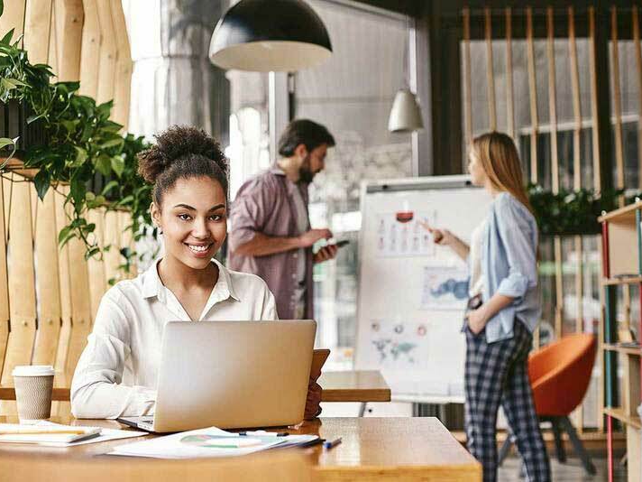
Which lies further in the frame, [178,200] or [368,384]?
[368,384]

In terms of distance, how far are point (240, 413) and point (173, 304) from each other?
0.61m

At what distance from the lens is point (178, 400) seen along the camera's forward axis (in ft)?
5.18

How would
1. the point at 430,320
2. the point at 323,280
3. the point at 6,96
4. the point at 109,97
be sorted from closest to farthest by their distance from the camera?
the point at 6,96 < the point at 109,97 < the point at 430,320 < the point at 323,280

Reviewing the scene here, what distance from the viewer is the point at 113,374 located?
2.03m

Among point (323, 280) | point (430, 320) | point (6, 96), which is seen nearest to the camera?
point (6, 96)

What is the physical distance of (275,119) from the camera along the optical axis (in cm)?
637

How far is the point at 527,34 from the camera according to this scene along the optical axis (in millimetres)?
6629

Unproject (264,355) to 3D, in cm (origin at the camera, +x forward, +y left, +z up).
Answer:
(160, 10, -21)

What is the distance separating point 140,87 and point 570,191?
300 centimetres

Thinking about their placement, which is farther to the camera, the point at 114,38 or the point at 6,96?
the point at 114,38

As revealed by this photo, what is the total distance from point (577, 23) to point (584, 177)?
1.15 meters

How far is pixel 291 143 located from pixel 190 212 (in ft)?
8.26

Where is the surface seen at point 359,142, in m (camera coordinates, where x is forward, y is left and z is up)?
(6.63, -0.29, 0.74)

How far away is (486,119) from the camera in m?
6.63

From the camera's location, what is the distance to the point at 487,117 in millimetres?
6638

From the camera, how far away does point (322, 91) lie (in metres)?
6.53

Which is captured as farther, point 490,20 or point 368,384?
point 490,20

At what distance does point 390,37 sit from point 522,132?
1.22 metres

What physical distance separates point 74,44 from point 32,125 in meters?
1.43

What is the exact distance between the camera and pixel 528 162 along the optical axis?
6614 mm

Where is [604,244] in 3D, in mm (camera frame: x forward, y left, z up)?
(4738, -1509, -17)

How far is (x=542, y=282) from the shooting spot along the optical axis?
6521 mm
